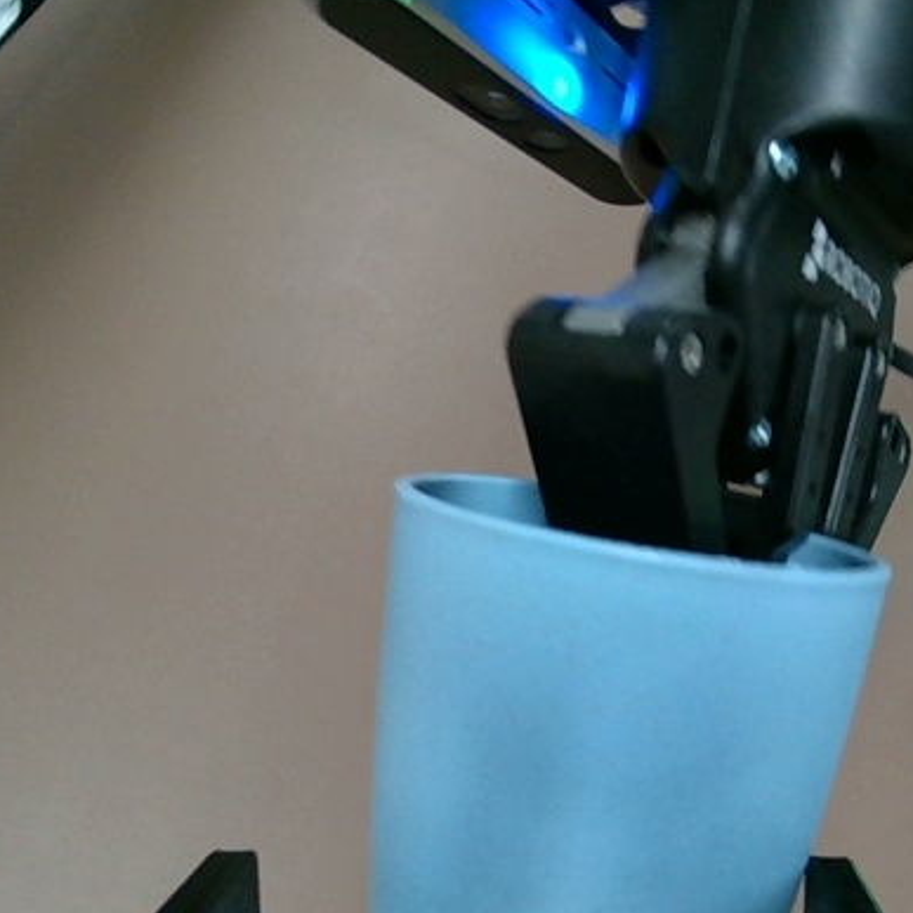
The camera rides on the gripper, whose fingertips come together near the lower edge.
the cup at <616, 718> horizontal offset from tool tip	0.014 metres right
